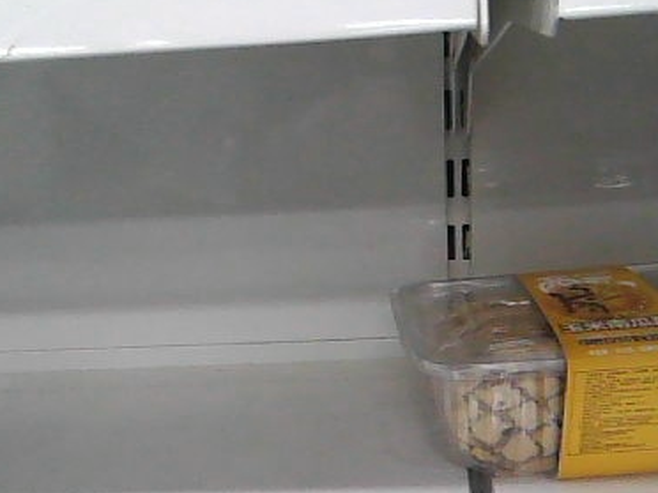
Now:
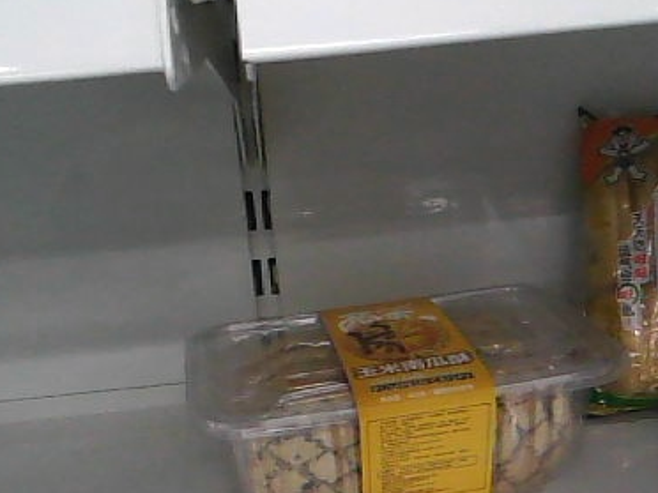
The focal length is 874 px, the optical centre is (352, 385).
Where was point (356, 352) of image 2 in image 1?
[559, 310]
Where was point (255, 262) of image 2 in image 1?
[450, 227]
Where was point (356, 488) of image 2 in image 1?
[554, 437]
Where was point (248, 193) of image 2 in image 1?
[449, 161]
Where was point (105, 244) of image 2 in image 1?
[313, 205]
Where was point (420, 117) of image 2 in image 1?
[626, 92]
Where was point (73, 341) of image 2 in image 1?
[275, 295]
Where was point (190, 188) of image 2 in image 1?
[397, 154]
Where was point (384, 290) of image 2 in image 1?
[573, 261]
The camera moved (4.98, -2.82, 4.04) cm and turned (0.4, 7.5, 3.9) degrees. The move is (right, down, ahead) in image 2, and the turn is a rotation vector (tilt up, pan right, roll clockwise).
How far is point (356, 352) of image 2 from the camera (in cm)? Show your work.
Same point in image 1: (559, 310)
Lens distortion: small
Without the rotation = (559, 310) rotated by (-0.4, -7.5, -3.9) degrees = (436, 308)
Parallax in x = 436 - 356 = 80 px
Pixels from centre = 436 - 352 = 84 px
Depth = (focal length * move right - pixels from centre * move ahead) / parallax = (874 * 4.98 - 84 * 4.04) / 80 = (4352.52 - 339.36) / 80 = 4013.16 / 80 = 50.2 cm
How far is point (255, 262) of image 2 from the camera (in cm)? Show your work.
Same point in image 1: (450, 227)
Lens distortion: small
Without the rotation = (450, 227) rotated by (-0.4, -7.5, -3.9) degrees = (325, 232)
Parallax in x = 325 - 255 = 70 px
Pixels from centre = 325 - 352 = -27 px
Depth = (focal length * move right - pixels from centre * move ahead) / parallax = (874 * 4.98 - (-27) * 4.04) / 70 = (4352.52 - (-109.08)) / 70 = 4461.6 / 70 = 63.7 cm
